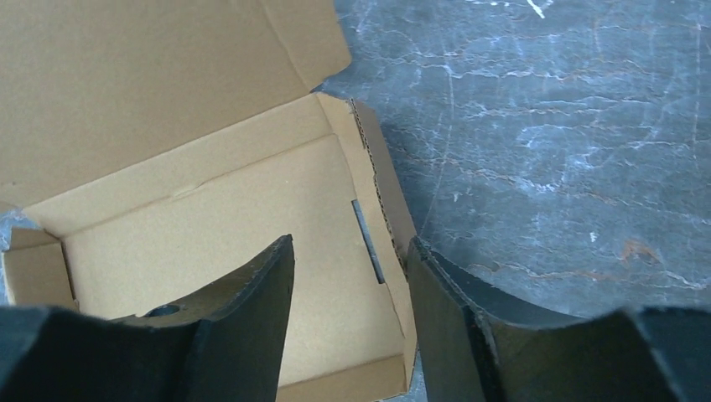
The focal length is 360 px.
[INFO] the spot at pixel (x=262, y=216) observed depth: 0.22 m
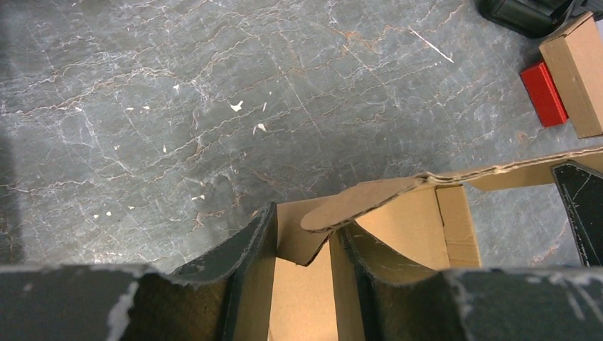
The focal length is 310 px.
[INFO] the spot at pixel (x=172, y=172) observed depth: 0.22 m
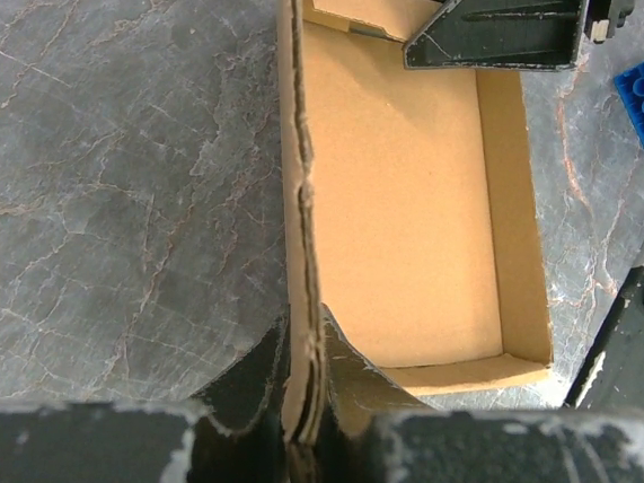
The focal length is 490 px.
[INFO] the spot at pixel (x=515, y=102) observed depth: 0.29 m
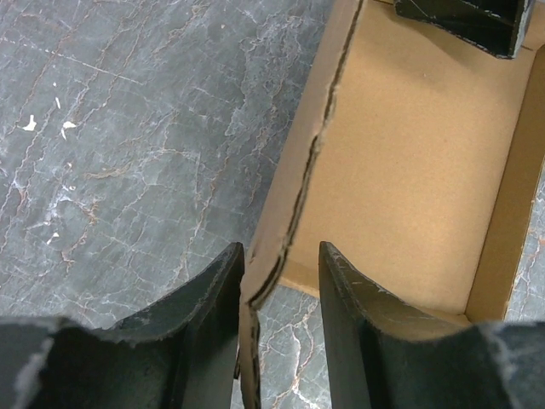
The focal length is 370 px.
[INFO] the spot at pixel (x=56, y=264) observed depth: 0.24 m
